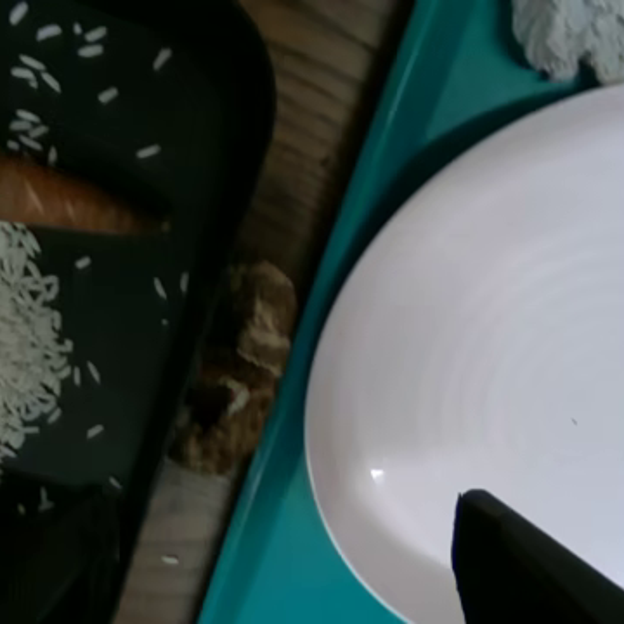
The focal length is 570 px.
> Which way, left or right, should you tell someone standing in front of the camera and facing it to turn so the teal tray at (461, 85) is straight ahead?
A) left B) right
A) left
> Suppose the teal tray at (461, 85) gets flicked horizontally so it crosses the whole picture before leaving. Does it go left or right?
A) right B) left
B) left
